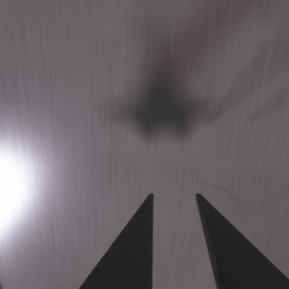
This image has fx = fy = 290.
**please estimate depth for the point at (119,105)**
18.0 cm

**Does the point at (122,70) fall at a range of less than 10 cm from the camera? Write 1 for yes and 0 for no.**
0

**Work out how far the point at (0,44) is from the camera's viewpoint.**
16.9 cm

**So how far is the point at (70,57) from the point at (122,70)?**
3.0 cm

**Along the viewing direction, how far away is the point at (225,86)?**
17.5 cm

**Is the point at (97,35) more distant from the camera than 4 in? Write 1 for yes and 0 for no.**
1

